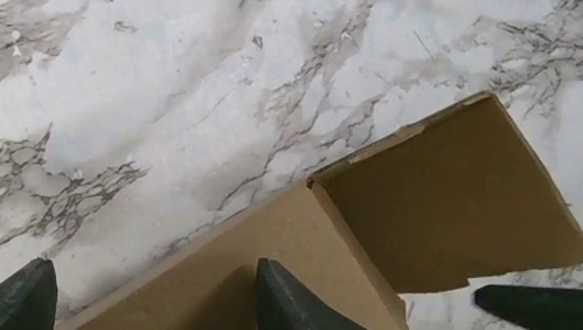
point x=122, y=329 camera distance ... 6in
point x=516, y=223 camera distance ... 8in
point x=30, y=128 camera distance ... 12in
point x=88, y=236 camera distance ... 12in
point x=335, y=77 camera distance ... 15in
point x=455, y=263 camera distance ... 9in
